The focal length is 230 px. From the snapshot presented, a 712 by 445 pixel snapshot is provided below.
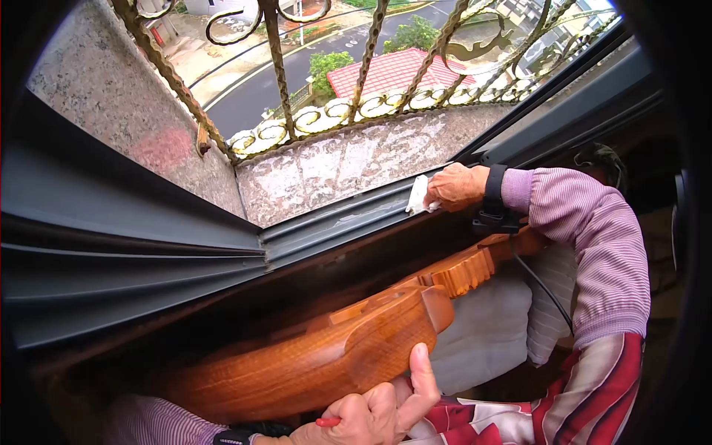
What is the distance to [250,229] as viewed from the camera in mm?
364

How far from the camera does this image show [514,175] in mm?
213

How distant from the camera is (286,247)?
0.383 meters

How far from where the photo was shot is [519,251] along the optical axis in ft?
0.828

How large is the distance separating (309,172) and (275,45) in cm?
26.7

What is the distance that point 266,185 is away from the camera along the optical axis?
1.375ft

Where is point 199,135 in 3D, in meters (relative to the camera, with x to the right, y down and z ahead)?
(-0.192, -0.124, 0.241)

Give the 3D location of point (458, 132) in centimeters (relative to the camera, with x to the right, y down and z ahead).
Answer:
(29.0, -24.1, 48.3)

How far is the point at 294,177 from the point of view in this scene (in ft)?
1.402

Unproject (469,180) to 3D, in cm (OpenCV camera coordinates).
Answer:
(16.8, -6.5, 26.7)

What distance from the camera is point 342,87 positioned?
5.883 meters

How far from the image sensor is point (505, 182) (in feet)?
0.723

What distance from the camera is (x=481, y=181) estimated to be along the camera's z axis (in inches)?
9.80
